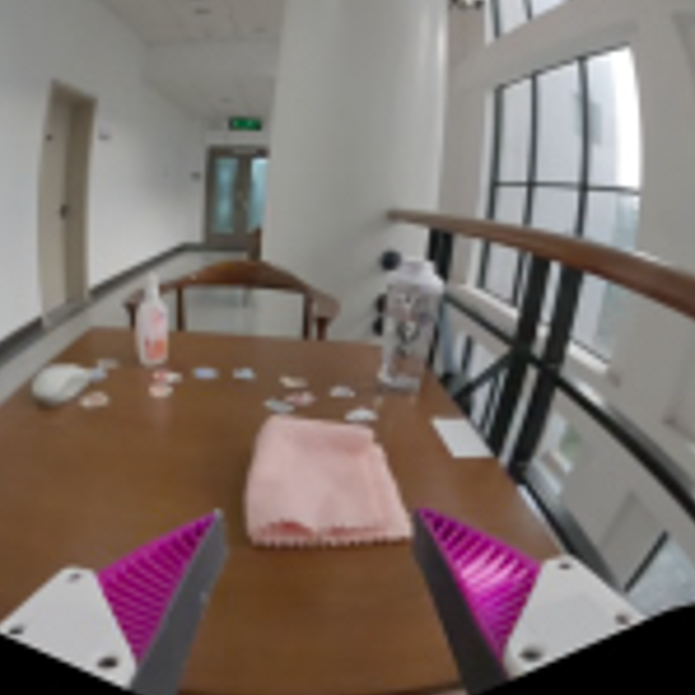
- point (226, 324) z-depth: 351.0 centimetres
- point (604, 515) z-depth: 224.6 centimetres
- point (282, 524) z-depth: 33.7 centimetres
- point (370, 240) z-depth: 172.6 centimetres
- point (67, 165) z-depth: 301.9 centimetres
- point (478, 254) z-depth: 597.0 centimetres
